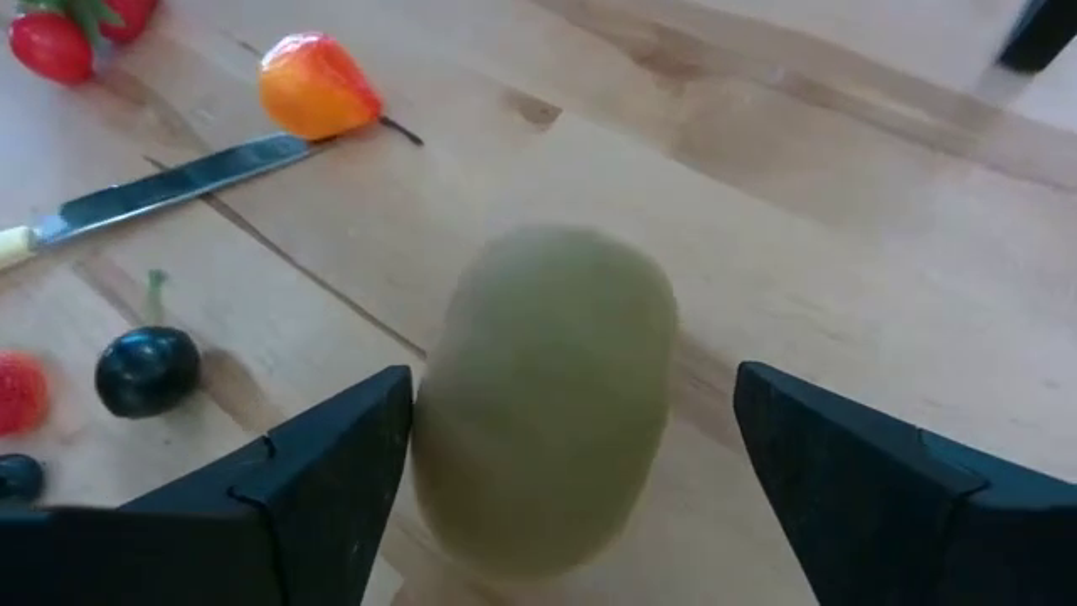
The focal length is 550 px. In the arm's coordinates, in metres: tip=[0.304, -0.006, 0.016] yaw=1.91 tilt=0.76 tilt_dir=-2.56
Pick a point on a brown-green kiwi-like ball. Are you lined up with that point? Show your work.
Brown-green kiwi-like ball: at (547, 339)
Spot straight below the gripper: (587, 394)
Error right in the picture ~ -0.004 m
Error up in the picture ~ 0.007 m
Picture right, in the arm's axes = (cos(yaw), sin(yaw)) = (cos(1.91), sin(1.91)) = (-0.333, 0.943)
Picture up, in the arm's axes = (-sin(yaw), cos(yaw)) = (-0.943, -0.333)
Move = error right * picture right + error up * picture up = -0.004 * (-0.333, 0.943) + 0.007 * (-0.943, -0.333) = (-0.005, -0.006) m
New position = tip + move = (0.304, -0.006) + (-0.005, -0.006) = (0.299, -0.012) m
Length of the move = sqrt((-0.005)**2 + (-0.006)**2) = 0.008 m
Lined up (within 0.02 m)? 0.008 < 0.02, so yes
